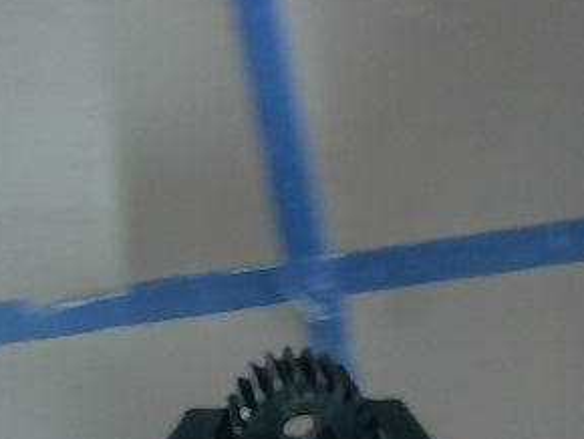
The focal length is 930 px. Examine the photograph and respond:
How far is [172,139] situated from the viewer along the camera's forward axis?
203 mm

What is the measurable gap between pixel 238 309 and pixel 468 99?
2.72 inches

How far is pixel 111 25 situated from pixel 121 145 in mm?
27

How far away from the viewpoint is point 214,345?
8.50 inches

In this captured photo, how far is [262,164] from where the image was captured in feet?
0.68

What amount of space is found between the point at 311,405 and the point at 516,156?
3.43 inches

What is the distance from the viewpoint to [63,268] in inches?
8.21

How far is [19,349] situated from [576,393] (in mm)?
128

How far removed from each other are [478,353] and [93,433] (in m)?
0.09

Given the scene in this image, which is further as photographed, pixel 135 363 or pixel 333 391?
pixel 135 363

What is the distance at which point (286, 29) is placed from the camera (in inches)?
7.83

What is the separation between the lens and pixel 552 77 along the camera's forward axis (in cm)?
20.6

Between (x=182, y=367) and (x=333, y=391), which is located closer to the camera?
(x=333, y=391)

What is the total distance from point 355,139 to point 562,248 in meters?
0.05

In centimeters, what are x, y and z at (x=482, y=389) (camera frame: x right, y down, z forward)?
(4.3, 3.8, 22.4)

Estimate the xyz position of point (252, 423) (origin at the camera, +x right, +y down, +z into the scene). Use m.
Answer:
(-0.006, 0.031, 0.148)

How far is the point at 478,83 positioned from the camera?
205 millimetres

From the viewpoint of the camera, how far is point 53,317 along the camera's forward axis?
211 mm

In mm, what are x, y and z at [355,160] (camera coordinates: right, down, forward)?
(14, -13, 207)

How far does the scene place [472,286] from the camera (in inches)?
8.54
